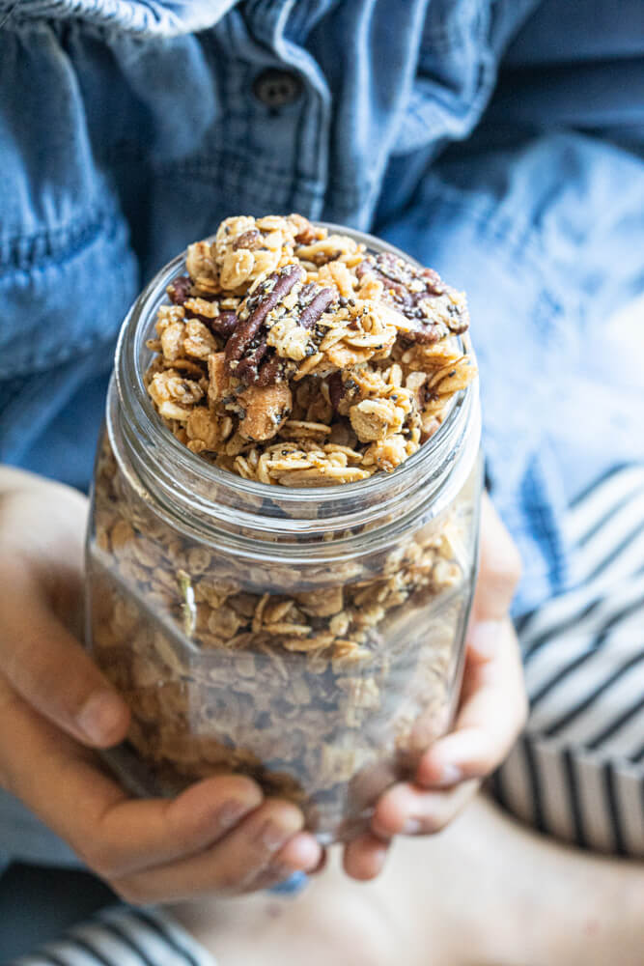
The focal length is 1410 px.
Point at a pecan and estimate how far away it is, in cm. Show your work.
Pixel: (414, 297)
Endpoints: (369, 256), (457, 332)
Span in the image = sqrt((457 - 369)^2 + (332 - 256)^2) = 116 px
Actual span: about 2.7 cm
Depth = focal length * actual span / span in the image = 1410 * 2.7 / 116 = 32.8 cm
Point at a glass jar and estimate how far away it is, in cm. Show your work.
Pixel: (275, 603)
Endpoints: (111, 385), (410, 772)
Span in the image = sqrt((410 - 111)^2 + (772 - 385)^2) = 489 px
Actual span: about 11.8 cm
Depth = focal length * actual span / span in the image = 1410 * 11.8 / 489 = 34.0 cm
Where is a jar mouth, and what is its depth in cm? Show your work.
Pixel: (259, 492)
Endpoints: (117, 390), (450, 489)
Span in the image = sqrt((450 - 117)^2 + (489 - 390)^2) = 347 px
Actual span: about 7.8 cm
Depth = focal length * actual span / span in the image = 1410 * 7.8 / 347 = 31.7 cm
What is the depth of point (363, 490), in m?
0.306
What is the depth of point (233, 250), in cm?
32.1
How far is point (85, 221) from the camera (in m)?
0.435
